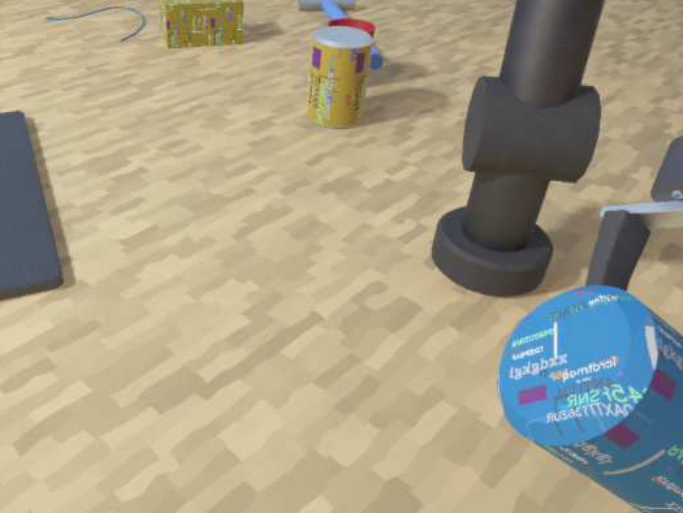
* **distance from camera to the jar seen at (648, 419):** 23 cm
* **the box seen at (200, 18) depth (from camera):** 99 cm
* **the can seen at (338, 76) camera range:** 77 cm
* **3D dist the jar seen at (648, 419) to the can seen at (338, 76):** 61 cm
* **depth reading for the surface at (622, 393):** 23 cm
